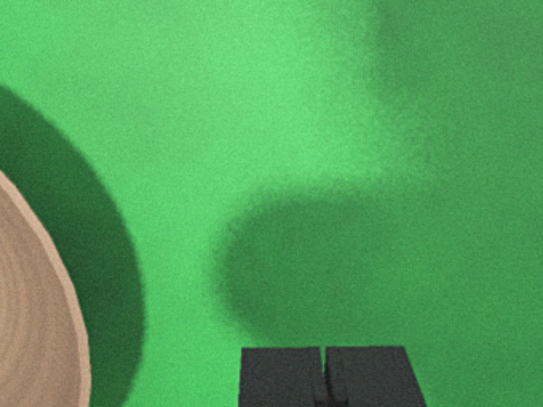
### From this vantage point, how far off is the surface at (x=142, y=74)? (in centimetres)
20 centimetres or so.

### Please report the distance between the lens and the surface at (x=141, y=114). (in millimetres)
Roughly 208 millimetres.

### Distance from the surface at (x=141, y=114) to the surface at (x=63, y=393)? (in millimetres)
Straight line: 99 millimetres.

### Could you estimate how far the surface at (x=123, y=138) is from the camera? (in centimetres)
21 centimetres or so.

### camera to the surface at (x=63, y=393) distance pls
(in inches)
Around 8 inches.

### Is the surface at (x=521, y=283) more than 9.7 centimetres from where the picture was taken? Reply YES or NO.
YES.

